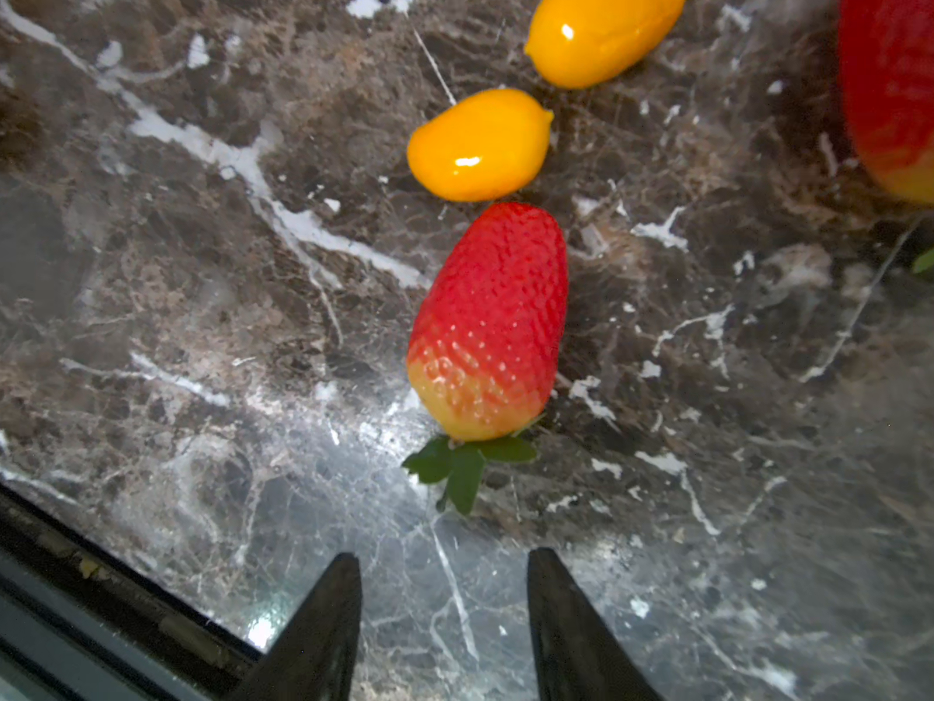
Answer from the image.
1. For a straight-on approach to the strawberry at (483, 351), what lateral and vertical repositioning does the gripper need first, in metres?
0.010 m to the right, 0.044 m up
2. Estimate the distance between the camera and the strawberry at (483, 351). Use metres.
0.093 m
